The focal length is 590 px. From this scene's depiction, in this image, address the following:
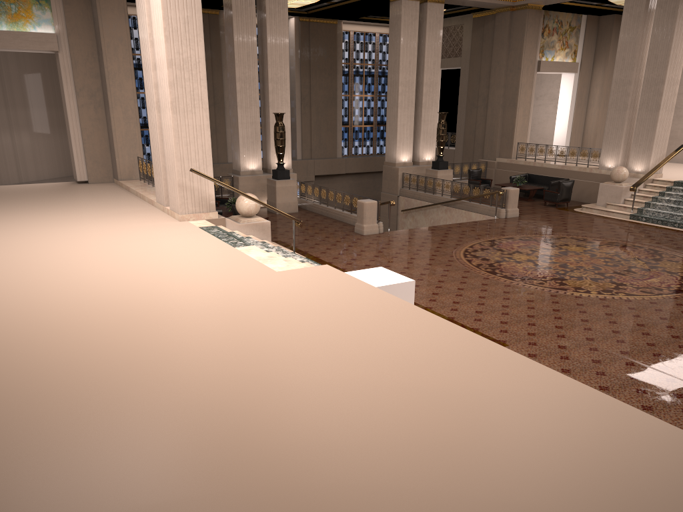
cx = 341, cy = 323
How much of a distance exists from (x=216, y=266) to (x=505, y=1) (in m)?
18.1

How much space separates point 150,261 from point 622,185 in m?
14.6

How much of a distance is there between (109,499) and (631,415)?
3.54 meters

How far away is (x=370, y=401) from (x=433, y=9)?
18939 mm

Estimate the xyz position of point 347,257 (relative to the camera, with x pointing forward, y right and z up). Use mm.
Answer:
(12490, 135, 1412)

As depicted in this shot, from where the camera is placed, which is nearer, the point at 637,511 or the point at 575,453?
the point at 637,511

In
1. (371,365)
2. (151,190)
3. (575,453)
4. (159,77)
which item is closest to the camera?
(575,453)

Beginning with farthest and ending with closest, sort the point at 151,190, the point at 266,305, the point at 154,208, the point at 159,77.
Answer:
the point at 151,190 > the point at 154,208 > the point at 159,77 > the point at 266,305

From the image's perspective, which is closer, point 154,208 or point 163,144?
point 163,144

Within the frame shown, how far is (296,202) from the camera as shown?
685 inches

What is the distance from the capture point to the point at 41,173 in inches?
854

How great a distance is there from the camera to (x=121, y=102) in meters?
15.0

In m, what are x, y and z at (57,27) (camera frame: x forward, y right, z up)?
(14.50, -7.00, 7.32)

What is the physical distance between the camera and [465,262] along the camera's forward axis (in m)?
12.2

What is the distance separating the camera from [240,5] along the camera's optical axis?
54.0 feet

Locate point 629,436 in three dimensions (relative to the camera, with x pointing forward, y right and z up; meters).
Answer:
(3.98, 1.95, -0.76)

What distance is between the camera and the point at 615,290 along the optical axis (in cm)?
1039

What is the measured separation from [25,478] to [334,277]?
4.67 meters

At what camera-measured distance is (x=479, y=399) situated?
4468 millimetres

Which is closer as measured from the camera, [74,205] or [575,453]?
[575,453]

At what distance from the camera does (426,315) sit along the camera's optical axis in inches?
245

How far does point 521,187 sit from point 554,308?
1141 cm

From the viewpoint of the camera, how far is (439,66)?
20346 mm
